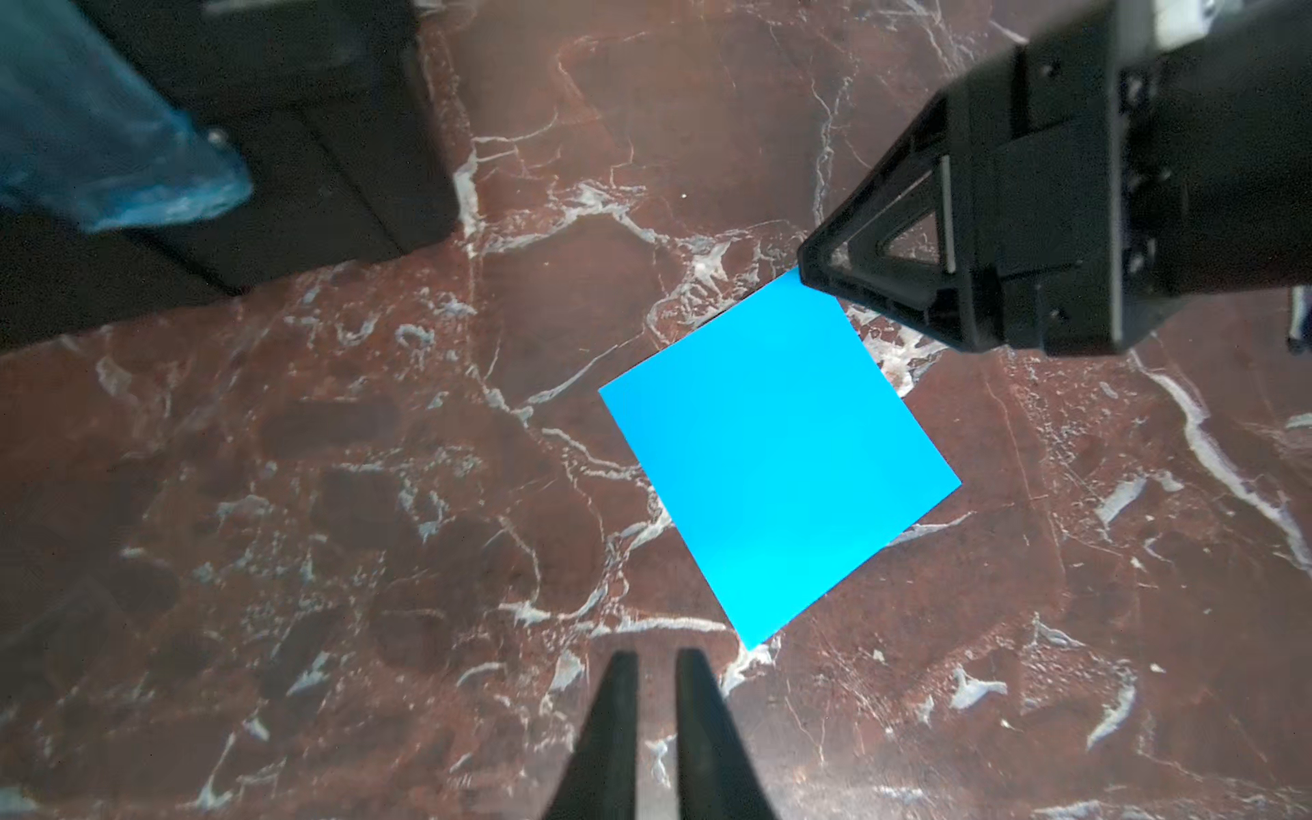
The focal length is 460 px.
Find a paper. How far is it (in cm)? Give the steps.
Position in the image: (790, 459)
Edges: (673, 520), (889, 386)
Size in pixels = √((889 − 673)² + (520 − 386)²) = 254 px
Physical size ≈ 11.9 cm
Distance = focal length × physical size / size in pixels = 460 × 11.9 / 254 = 21.6 cm
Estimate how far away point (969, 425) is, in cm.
21.7
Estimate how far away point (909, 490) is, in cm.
20.6
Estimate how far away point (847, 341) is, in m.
0.221
